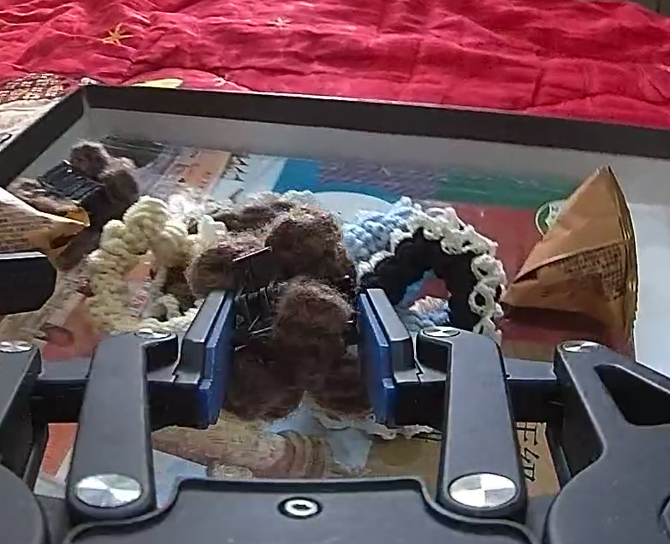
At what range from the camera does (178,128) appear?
312 mm

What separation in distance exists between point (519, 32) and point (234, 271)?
14.48 inches

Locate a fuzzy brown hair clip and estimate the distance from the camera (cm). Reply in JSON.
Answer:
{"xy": [293, 297], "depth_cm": 13.4}

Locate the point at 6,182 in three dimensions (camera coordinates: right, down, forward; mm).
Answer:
(-154, -37, 269)

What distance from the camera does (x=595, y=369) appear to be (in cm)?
8.6

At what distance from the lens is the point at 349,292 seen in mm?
145

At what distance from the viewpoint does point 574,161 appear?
271 mm

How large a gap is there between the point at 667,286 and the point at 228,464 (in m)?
0.17

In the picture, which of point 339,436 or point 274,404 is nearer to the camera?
point 274,404

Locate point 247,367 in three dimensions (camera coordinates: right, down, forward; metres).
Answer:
(-0.018, 0.021, 0.135)

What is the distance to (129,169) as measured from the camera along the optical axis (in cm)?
25.5

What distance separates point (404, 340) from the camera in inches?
4.33

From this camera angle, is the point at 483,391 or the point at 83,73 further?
the point at 83,73

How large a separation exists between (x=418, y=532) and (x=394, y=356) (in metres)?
0.05

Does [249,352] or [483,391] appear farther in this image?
[249,352]

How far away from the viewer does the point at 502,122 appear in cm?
27.2

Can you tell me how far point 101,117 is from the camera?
1.046 ft
